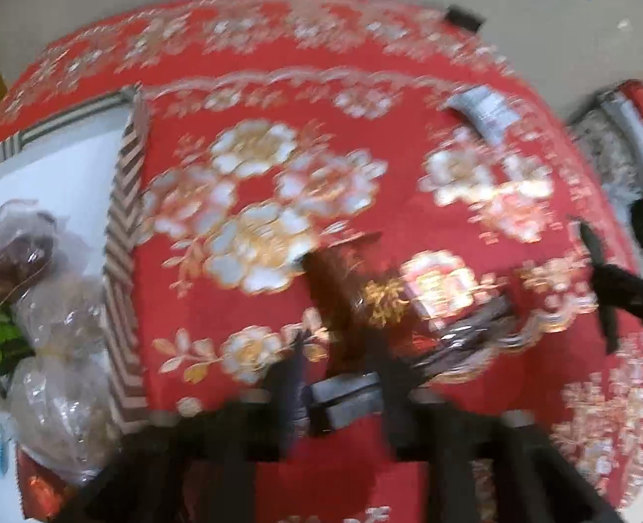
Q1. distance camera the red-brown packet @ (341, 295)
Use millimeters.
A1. approx. 138 millimetres

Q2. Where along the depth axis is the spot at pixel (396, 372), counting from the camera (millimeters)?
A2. approx. 94 millimetres

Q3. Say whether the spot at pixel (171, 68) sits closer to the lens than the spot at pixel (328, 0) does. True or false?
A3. true

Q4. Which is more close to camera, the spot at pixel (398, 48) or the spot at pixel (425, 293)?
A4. the spot at pixel (425, 293)

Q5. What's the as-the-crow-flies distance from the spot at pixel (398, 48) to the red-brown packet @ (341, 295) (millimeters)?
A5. approx. 329 millimetres

